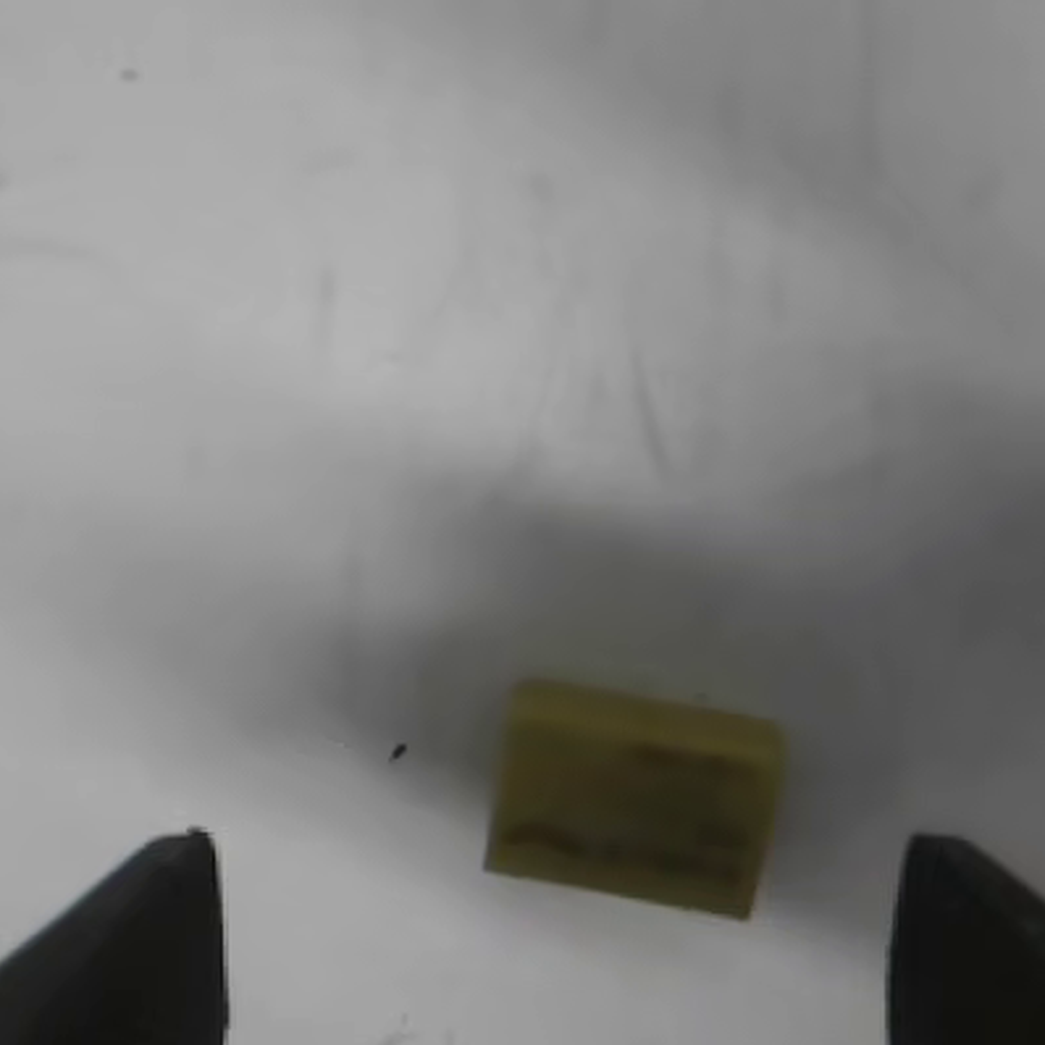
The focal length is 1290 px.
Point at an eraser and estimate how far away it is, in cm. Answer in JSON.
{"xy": [634, 796], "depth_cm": 14.5}
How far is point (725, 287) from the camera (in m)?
0.14
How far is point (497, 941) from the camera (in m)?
0.17
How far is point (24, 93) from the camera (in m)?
0.15
